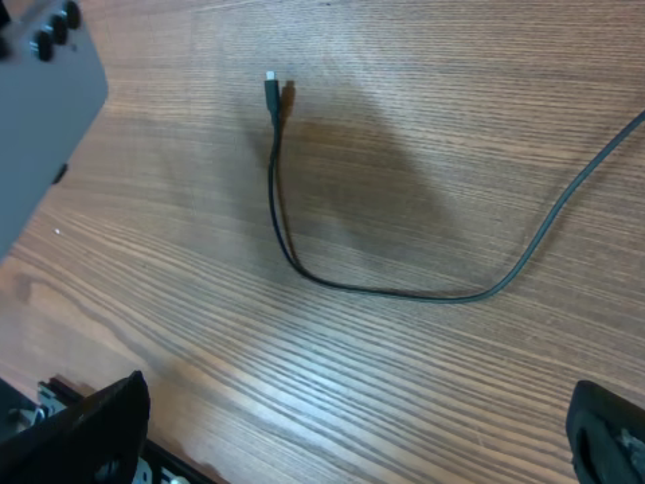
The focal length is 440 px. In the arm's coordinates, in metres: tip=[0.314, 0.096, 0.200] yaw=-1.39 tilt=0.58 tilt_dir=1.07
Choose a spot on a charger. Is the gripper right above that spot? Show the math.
Charger: pixel (390, 291)
Spot straight below the gripper: (507, 273)
Error right in the picture ≈ -0.083 m
Error up in the picture ≈ -0.019 m
Picture right, in the arm's axes = (cos(yaw), sin(yaw)) = (cos(-1.39), sin(-1.39)) = (0.180, -0.984)
Picture up, in the arm's axes = (-sin(yaw), cos(yaw)) = (0.984, 0.180)
Move = error right × picture right + error up × picture up = -0.083 × (0.180, -0.984) + (-0.019) × (0.984, 0.180) = (-0.034, 0.078) m
Goal = tip + move = (0.314, 0.096) + (-0.034, 0.078) = (0.280, 0.174) m
Distance to move = √((-0.034)² + 0.078²) = 0.085 m
Lined up (within 0.02 m)? 0.085 ≥ 0.02, so no
